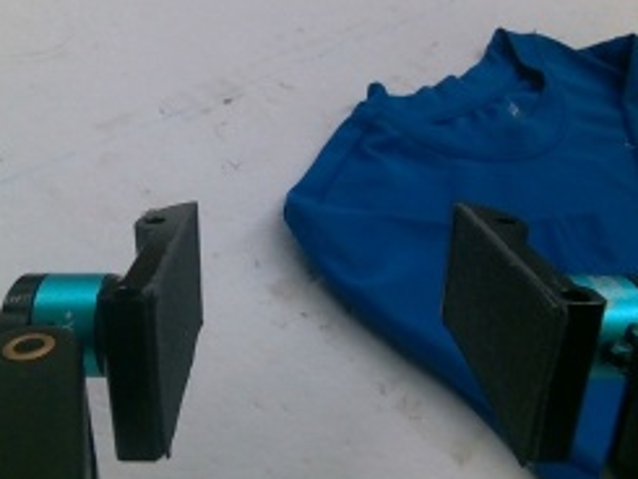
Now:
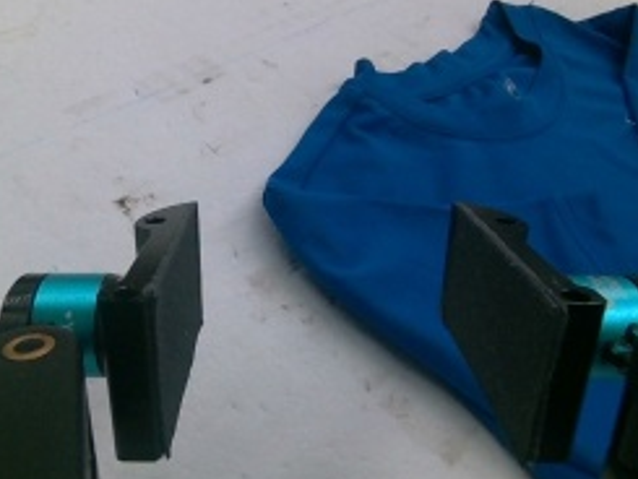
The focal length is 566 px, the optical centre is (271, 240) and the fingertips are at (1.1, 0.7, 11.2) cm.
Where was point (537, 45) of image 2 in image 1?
[540, 71]
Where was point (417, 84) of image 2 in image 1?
[427, 107]
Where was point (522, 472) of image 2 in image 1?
[527, 472]
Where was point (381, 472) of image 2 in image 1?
[396, 470]
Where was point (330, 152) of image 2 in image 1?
[345, 169]
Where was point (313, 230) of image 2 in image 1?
[330, 242]
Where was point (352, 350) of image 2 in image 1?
[368, 355]
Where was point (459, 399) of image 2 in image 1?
[468, 402]
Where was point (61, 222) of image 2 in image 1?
[93, 231]
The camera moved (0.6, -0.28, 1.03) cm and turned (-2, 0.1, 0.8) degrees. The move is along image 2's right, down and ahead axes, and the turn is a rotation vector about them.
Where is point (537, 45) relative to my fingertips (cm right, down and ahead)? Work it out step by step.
In image 1: (540, 71)
Lens distortion: small
Corrected for the turn = (540, 71) rotated by (2, -0.1, -0.8) degrees = (539, 46)
Parallax in x = 539 − 537 = 2 px, too small to triangulate
Depth by eye ≈ 29.0 cm
Right of the camera ≈ 13.8 cm
Down from the camera ≈ -10.1 cm
Offset = (right, down, depth) − fingertips = (13.8, -10.1, 29.0) − (1.1, 0.7, 11.2) = (12.7, -10.8, 17.8) cm
Would closing now pinch that exact spot? no
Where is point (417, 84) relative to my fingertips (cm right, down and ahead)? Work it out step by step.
In image 1: (427, 107)
Lens distortion: small
Corrected for the turn = (427, 107) rotated by (2, -0.1, -0.8) degrees = (425, 84)
Parallax in x = 425 − 417 = 8 px, too small to triangulate
Depth by eye ≈ 25.4 cm
Right of the camera = (x − centre x) × depth ÷ focal length = (417 − 271) × 25.4 ÷ 566 = 6.6 cm
Down from the camera = (y − centre y) × depth ÷ focal length = (84 − 240) × 25.4 ÷ 566 = -7.0 cm
Offset = (right, down, depth) − fingertips = (6.6, -7.0, 25.4) − (1.1, 0.7, 11.2) = (5.5, -7.7, 14.2) cm
Would closing now pinch that exact spot? no
